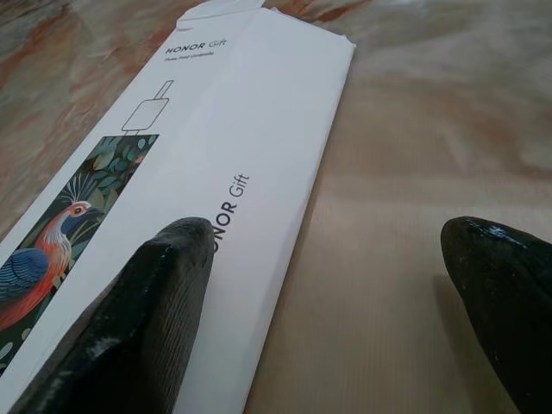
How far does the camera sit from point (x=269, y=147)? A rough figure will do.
0.14 m.
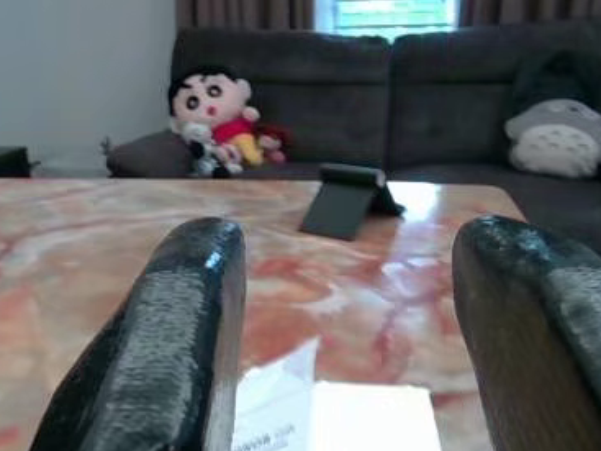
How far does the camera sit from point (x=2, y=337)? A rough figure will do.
0.46 m.
